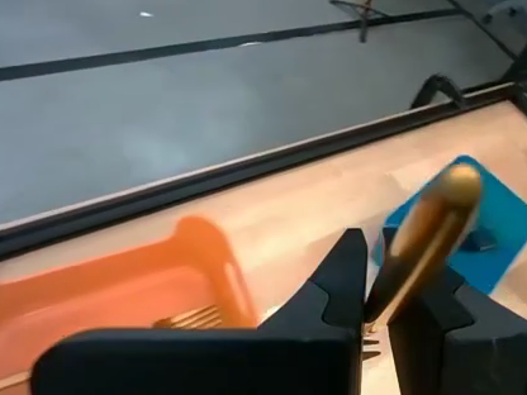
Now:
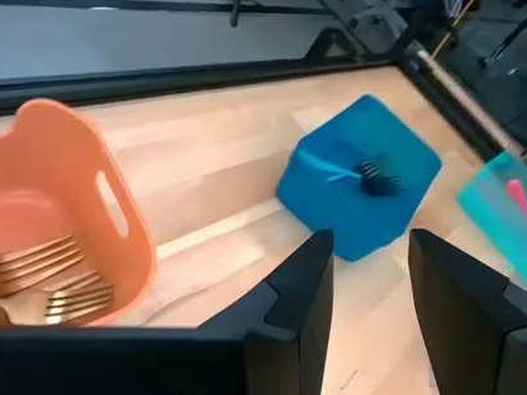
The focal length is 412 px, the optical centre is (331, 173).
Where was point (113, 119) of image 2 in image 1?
[243, 200]
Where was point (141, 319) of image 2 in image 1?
hidden
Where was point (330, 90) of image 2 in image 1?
[431, 142]
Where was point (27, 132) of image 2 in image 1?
[183, 235]
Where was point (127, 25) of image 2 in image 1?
[269, 57]
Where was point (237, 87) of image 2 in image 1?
[342, 154]
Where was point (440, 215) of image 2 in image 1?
out of view
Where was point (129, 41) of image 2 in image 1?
[271, 70]
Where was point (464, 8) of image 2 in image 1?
out of view
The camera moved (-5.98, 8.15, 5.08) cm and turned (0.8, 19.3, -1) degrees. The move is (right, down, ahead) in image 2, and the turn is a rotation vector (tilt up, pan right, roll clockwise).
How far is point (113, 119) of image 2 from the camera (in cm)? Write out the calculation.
Match in image 1: (243, 200)
Lens distortion: small
Corrected for the turn = (243, 200) rotated by (-0.8, -19.3, 1) degrees = (79, 207)
Shift in y = 207 − 119 = 88 px
Pixels from centre = 207 − 173 = 34 px
Depth = (focal length × move down − pixels from centre × move ahead) ÷ shift = (412 × 8.15 − 34 × 5.08) ÷ 88 = (3357.8 − 172.72) ÷ 88 = 3185.08 ÷ 88 = 36.2 cm
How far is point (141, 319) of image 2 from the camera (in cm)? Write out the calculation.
Match in image 1: hidden, so can't triangulate
Estimated depth ≈ 27.3 cm
